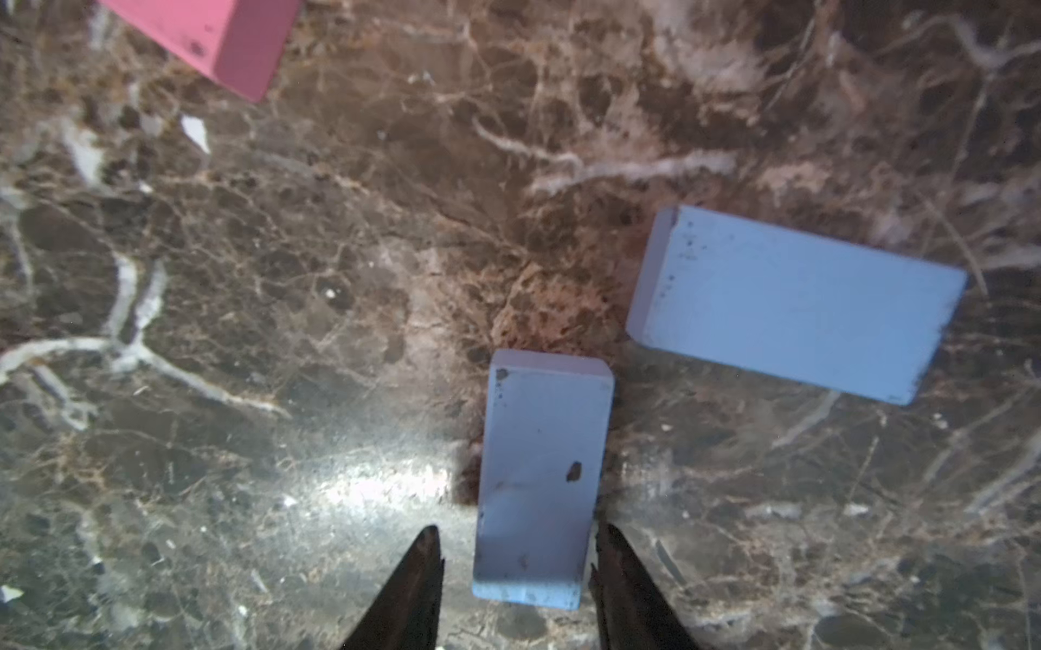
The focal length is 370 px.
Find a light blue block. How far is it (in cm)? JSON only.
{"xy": [541, 479], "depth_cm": 8.6}
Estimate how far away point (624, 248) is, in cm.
8.9
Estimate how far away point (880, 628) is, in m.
0.107
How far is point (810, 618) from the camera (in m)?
0.108
